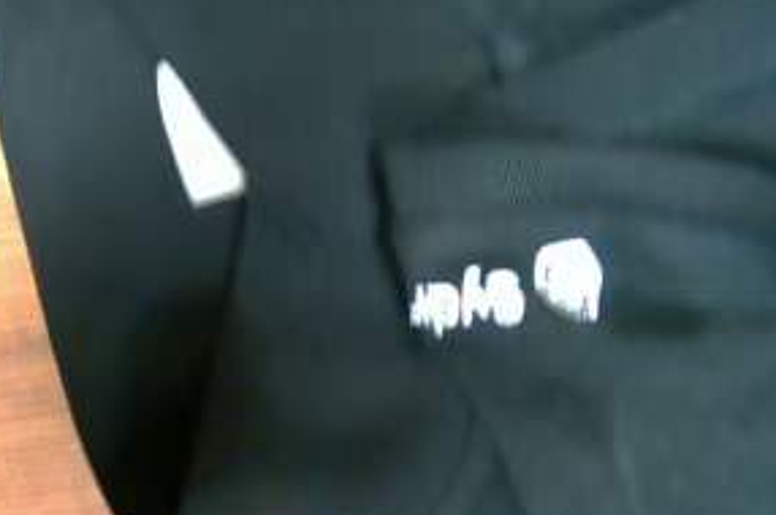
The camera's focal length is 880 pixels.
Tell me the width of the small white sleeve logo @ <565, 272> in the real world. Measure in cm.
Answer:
~1.5 cm
